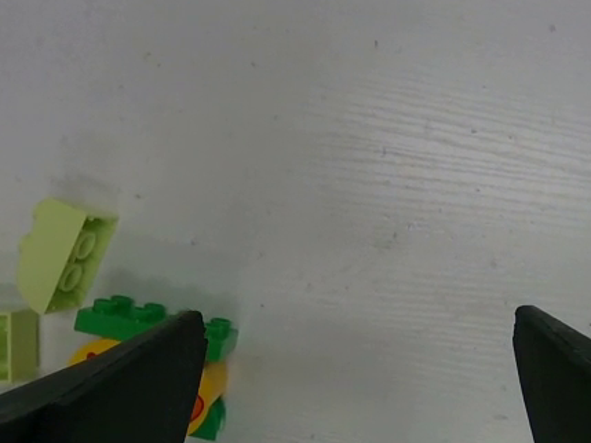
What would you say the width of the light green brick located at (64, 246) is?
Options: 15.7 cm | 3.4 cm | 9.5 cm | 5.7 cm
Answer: 3.4 cm
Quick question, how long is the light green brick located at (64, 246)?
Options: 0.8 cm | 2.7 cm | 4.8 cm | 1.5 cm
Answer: 4.8 cm
